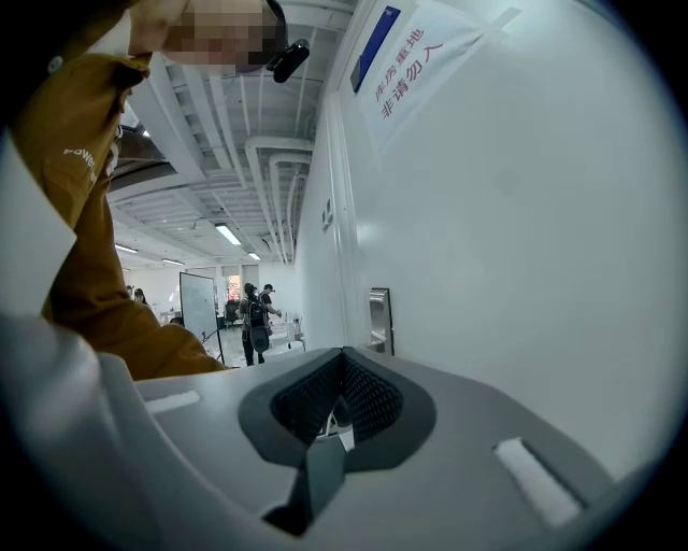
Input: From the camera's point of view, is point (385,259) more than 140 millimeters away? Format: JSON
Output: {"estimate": true}
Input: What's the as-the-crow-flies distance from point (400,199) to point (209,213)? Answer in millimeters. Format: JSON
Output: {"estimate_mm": 3188}
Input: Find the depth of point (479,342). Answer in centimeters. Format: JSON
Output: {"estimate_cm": 14.3}
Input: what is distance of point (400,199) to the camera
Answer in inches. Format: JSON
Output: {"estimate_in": 10.3}
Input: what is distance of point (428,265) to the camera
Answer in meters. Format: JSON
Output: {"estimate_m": 0.219}
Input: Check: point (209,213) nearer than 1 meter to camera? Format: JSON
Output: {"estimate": false}
